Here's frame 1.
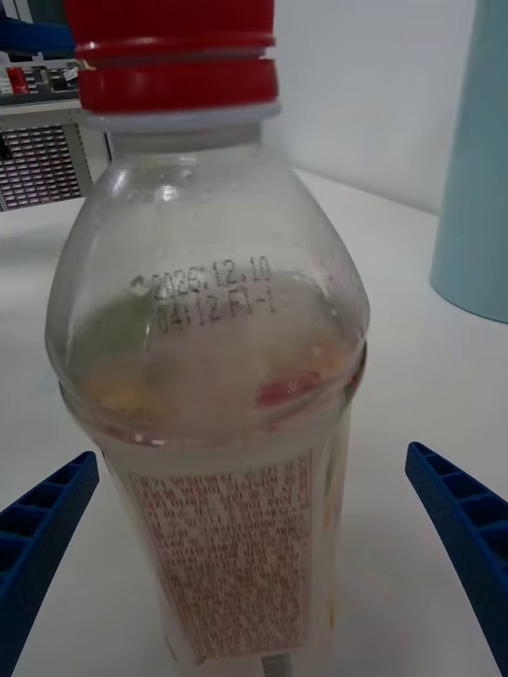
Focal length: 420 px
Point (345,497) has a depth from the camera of 21 centimetres.
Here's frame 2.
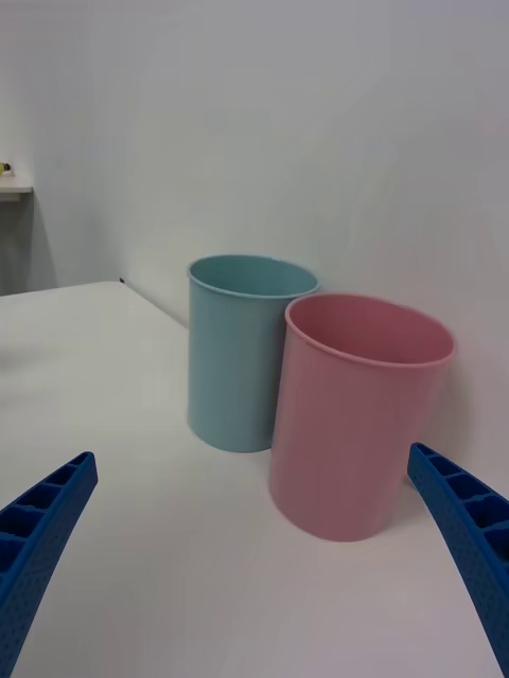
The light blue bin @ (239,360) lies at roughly 48 centimetres from the camera.
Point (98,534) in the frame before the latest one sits 21 centimetres from the camera.
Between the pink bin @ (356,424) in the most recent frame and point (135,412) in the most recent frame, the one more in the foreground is the pink bin @ (356,424) in the most recent frame.
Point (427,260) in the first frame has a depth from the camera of 44 centimetres.
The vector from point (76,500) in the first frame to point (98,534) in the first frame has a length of 10 centimetres.
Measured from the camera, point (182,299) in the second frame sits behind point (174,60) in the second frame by 16 centimetres.
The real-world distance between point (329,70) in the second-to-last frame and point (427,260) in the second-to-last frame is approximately 42 centimetres.
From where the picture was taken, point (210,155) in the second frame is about 68 centimetres away.
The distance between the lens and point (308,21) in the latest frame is 49 centimetres.
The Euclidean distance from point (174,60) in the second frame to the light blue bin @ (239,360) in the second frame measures 55 centimetres.
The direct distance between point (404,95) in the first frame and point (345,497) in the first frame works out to 56 centimetres.
